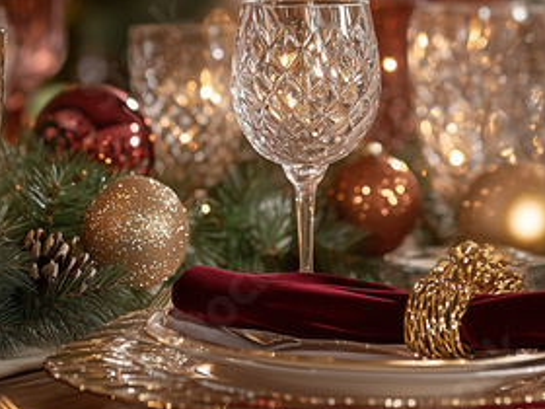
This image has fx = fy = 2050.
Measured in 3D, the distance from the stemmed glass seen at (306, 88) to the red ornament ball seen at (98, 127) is 0.2 m.
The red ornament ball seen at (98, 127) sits 1.3 m from the camera.
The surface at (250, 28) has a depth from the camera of 1.1 m.
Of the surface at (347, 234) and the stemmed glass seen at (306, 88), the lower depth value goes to the stemmed glass seen at (306, 88).
